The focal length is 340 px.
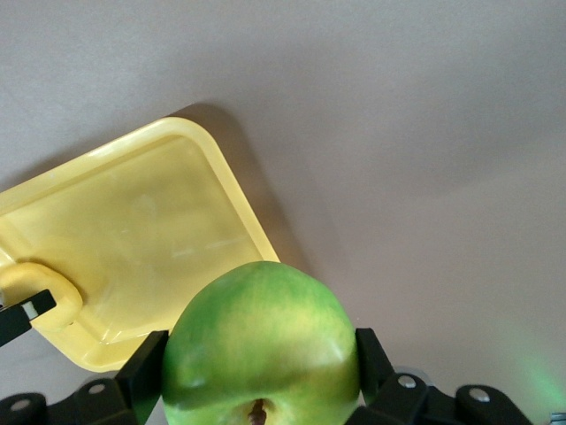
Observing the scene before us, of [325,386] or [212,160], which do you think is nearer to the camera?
[325,386]

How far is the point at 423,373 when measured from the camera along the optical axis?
45.7cm

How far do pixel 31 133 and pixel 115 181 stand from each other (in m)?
0.09

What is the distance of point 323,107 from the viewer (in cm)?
28.8

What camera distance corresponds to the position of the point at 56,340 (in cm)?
43.6

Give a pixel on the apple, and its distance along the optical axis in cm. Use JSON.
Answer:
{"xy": [262, 345], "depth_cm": 11.8}

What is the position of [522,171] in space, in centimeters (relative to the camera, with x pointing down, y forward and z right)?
(-3.8, 30.4, 21.2)

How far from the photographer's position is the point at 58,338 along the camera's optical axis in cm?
43.7

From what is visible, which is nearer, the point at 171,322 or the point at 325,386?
the point at 325,386

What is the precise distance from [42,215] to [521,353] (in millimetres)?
586

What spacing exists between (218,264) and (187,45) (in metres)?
0.22

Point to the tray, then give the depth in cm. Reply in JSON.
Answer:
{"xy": [133, 222], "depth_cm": 35.9}

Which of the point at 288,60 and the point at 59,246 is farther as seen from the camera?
the point at 59,246

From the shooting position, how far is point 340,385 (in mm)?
124

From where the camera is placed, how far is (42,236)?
0.38 m

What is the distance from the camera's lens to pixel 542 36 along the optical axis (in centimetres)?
25.0

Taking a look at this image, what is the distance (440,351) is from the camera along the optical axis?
1.424 ft

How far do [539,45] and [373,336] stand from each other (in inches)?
10.21

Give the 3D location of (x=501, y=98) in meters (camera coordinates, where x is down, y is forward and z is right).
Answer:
(-0.093, 0.274, 0.175)
